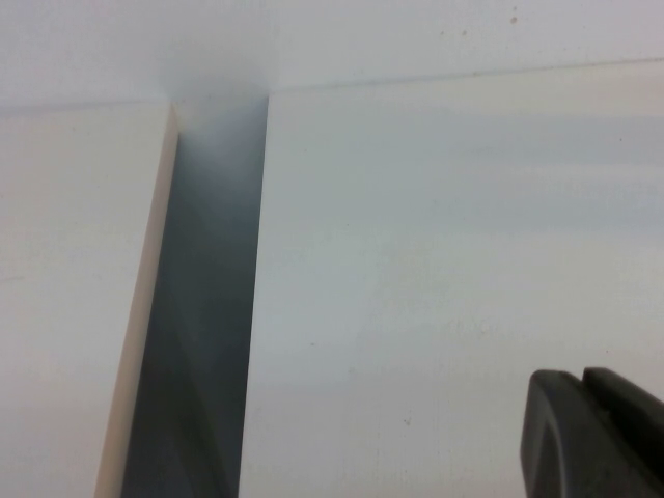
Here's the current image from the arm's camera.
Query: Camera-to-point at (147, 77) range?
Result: About 59.2 centimeters.
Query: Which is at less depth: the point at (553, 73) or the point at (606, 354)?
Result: The point at (606, 354).
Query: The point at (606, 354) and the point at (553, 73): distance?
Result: About 35.4 centimeters.
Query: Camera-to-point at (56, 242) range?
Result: About 43.6 centimeters.
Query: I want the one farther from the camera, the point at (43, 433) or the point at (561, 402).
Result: The point at (43, 433).
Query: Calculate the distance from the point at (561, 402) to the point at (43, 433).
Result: About 28.5 centimeters.
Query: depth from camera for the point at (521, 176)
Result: About 45.5 centimeters.
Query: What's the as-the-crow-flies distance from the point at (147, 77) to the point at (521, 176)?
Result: About 35.6 centimeters.
